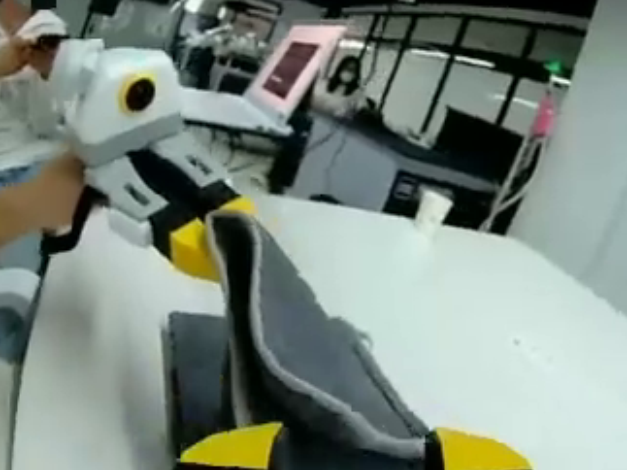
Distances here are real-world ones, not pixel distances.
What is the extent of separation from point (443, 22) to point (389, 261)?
15.866 feet

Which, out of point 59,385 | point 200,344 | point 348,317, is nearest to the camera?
point 59,385

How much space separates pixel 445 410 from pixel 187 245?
291mm

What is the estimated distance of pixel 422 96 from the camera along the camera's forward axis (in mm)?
4673

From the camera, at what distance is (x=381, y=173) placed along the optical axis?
2.448 metres

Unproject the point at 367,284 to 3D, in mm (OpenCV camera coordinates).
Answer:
(76, 69, 568)

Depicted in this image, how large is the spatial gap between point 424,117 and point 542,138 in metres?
2.255

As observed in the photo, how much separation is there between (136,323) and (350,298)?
10.71 inches

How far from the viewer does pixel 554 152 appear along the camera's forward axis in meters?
2.484

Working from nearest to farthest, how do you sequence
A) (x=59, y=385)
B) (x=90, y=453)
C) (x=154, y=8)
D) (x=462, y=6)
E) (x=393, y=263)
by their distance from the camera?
(x=90, y=453) → (x=59, y=385) → (x=393, y=263) → (x=462, y=6) → (x=154, y=8)

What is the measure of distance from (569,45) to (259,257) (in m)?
4.096

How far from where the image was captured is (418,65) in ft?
15.575

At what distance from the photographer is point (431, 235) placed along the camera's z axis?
0.897 m

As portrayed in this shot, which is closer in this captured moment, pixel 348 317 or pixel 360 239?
pixel 348 317

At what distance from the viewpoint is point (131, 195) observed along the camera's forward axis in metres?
0.240

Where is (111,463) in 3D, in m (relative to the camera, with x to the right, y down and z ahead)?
(-0.132, 0.143, 0.210)

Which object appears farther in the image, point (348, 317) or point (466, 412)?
point (348, 317)

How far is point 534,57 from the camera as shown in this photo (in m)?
3.350

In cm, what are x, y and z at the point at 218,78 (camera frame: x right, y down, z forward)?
(-109.4, -176.2, 433.4)

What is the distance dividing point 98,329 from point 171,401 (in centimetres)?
10.3

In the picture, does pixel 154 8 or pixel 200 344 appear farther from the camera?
pixel 154 8

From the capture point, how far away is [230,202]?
254 millimetres

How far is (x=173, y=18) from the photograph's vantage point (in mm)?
4815
